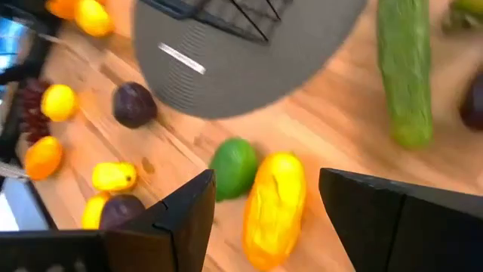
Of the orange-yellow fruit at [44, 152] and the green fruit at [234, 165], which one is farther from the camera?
the orange-yellow fruit
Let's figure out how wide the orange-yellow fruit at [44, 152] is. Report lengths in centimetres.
around 8.1 cm
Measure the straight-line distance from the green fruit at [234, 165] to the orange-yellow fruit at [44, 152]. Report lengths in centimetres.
around 42.4 cm
